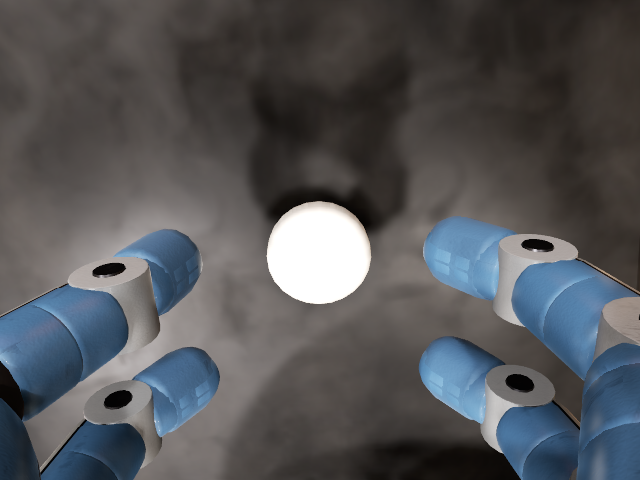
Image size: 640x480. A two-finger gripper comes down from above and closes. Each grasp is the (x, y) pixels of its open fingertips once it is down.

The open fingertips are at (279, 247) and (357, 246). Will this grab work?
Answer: No

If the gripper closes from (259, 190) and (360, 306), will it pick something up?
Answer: Yes

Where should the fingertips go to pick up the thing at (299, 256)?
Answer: [[241, 250], [396, 243]]

